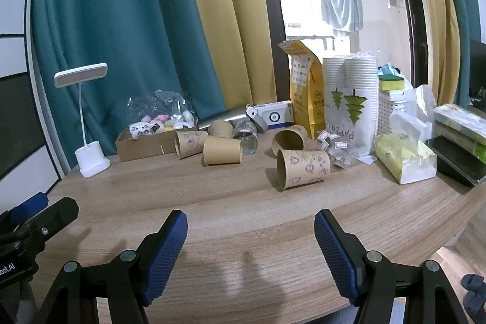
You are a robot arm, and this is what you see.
the yellow bag @ <306, 82> z-depth:
0.516 m
Euclidean the white desk lamp @ <91, 161>–the yellow bag @ <306, 82>:
0.656 m
which farther the white desk lamp @ <91, 161> vs the cup @ <298, 167>:
the white desk lamp
the cup @ <298, 167> est. width:
0.056 m
